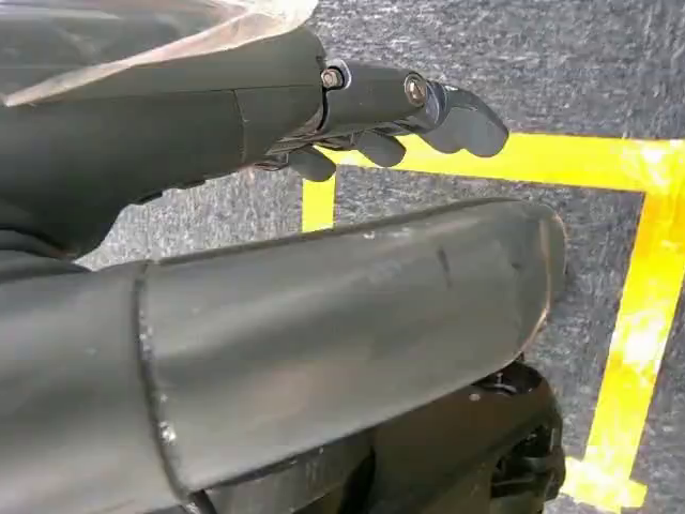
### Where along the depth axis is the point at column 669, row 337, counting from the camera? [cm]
Depth: 55 cm.

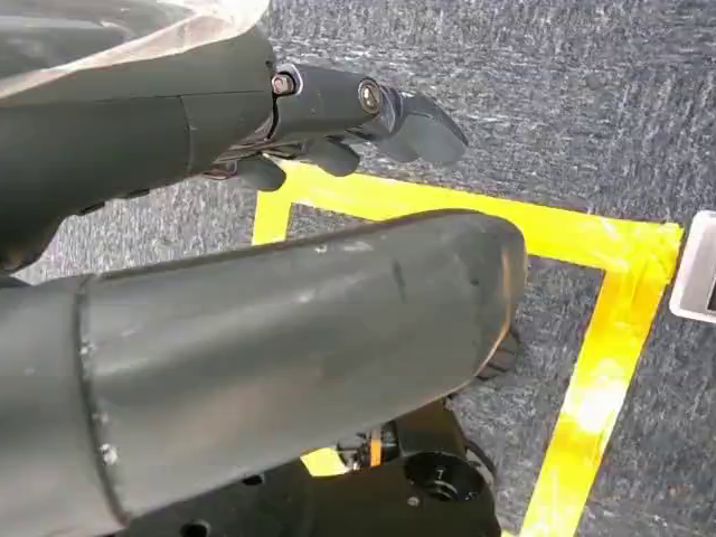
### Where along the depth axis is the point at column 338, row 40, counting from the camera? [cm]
Depth: 67 cm.

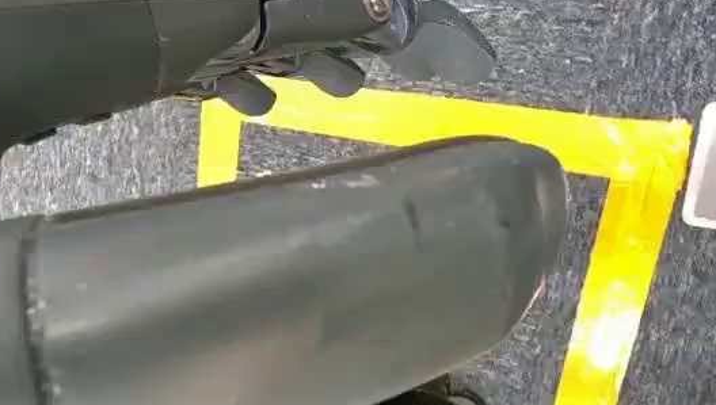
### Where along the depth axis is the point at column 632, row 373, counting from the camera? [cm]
Depth: 63 cm.

